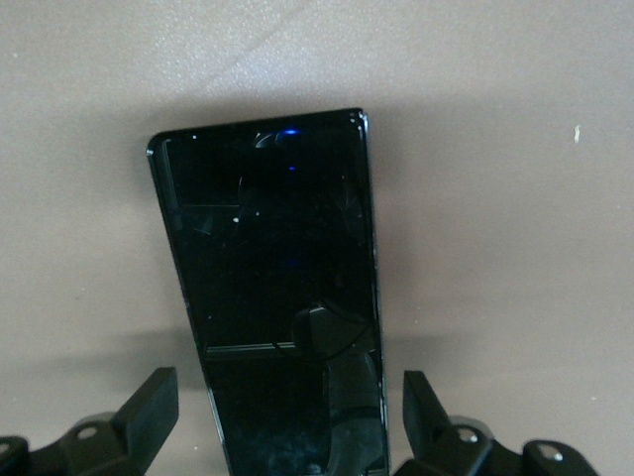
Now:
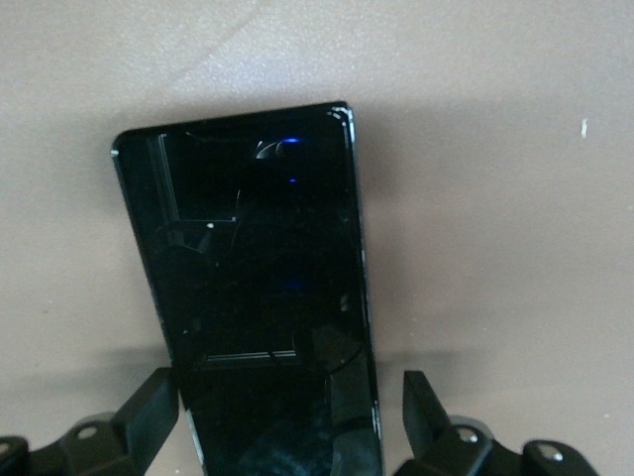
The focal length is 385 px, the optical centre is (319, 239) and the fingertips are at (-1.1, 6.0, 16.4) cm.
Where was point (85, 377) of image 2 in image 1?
[112, 359]
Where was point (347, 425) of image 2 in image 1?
[347, 415]
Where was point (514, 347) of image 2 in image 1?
[509, 333]
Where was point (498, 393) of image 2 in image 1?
[493, 376]
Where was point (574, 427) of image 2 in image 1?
[563, 409]
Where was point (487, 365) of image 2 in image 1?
[483, 349]
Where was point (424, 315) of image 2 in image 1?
[426, 302]
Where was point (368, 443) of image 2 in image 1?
[371, 432]
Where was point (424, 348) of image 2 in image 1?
[425, 333]
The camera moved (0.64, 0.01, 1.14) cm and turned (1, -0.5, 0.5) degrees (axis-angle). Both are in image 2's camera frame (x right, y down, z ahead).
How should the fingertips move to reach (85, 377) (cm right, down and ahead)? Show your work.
In image 1: (112, 359)
Lens distortion: small
Corrected for the turn = (112, 359) rotated by (-1, 0.5, -0.5) degrees = (116, 368)
Parallax in x = 116 - 85 = 31 px
Pixels from centre = 116 - 319 = -203 px
Depth = (focal length * move right - pixels from centre * move ahead) / parallax = (385 * 0.64 - (-203) * 1.14) / 31 = (246.4 - (-231.42)) / 31 = 477.82 / 31 = 15.4 cm
Right of the camera ~ -9.5 cm
Down from the camera ~ 5.6 cm
From the fingertips = (right, down, depth) - fingertips = (-9.5, 5.6, 15.4) - (-1.1, 6.0, 16.4) = (-8.4, -0.4, -1.0) cm
Is that point where the fingertips would close? no
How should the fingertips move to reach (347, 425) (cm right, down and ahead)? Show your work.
In image 1: (347, 415)
Lens distortion: small
Corrected for the turn = (347, 415) rotated by (-1, 0.5, -0.5) degrees = (352, 423)
Parallax in x = 352 - 347 = 5 px, too small to triangulate
Estimated depth ~ 14.5 cm
Right of the camera = (x - centre x) * depth / focal length = (347 - 319) * 14.5 / 385 = 1.1 cm
Down from the camera = (y - centre y) * depth / focal length = (425 - 239) * 14.5 / 385 = 7.0 cm
From the fingertips = (right, down, depth) - fingertips = (1.1, 7.0, 14.5) - (-1.1, 6.0, 16.4) = (2.2, 1.0, -1.9) cm
Is that point where the fingertips would close? maybe
